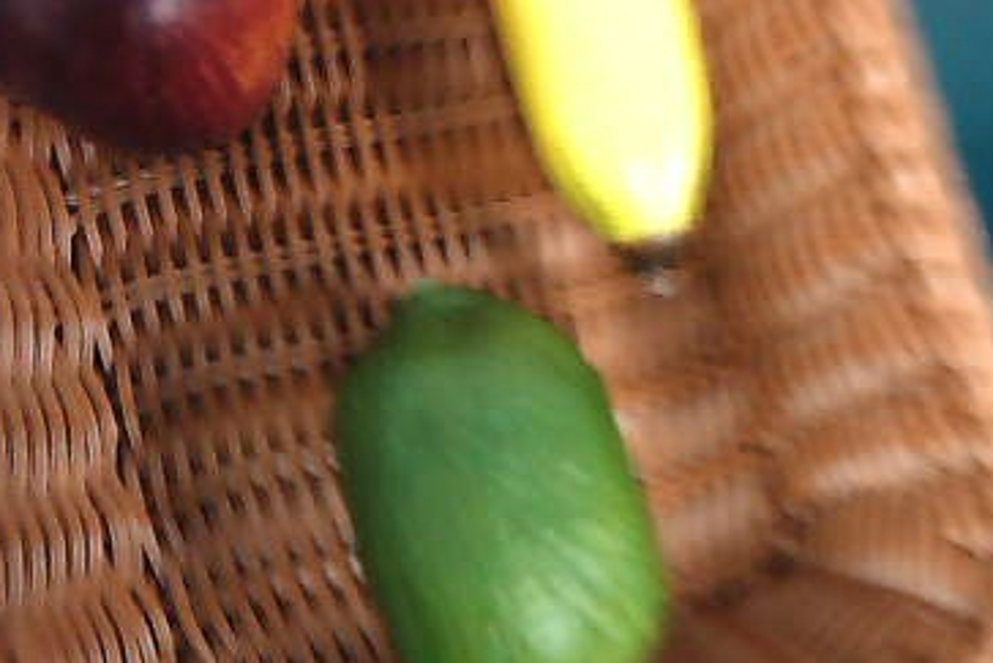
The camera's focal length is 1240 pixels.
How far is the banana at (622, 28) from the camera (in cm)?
23.9
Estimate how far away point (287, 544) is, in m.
0.253
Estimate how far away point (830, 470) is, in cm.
25.6
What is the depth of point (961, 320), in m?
0.224
